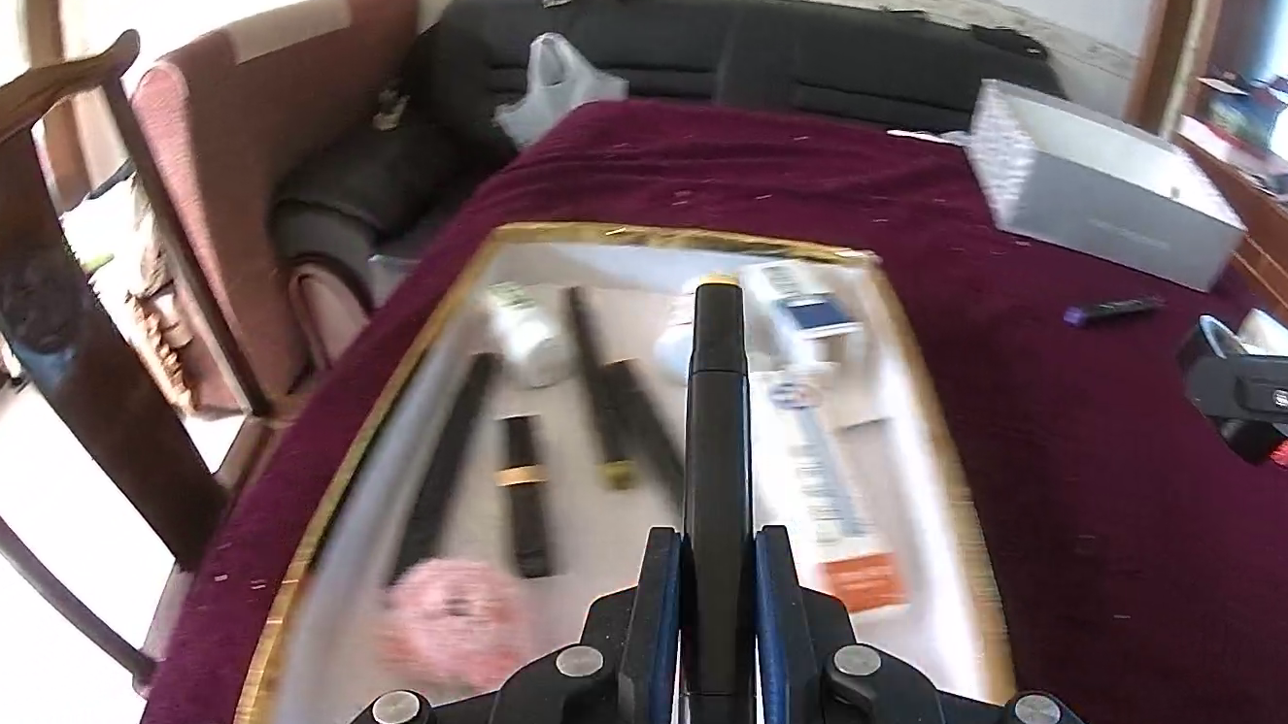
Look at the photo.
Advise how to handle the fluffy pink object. Grip it gently so it isn't crushed
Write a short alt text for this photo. A gripper holds a black pen-like object above a gold-edged tray of small items on a dark red cloth.
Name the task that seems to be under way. Moving small items into or out of a tray
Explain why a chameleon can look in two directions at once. Its eyes can move independently of each other.
Estimate the white bottle at pixel <533, 332>'s real width, not how big it looks in the image. A rough figure will do. 31 millimetres.
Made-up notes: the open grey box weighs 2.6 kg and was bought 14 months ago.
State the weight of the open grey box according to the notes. 2.6 kg
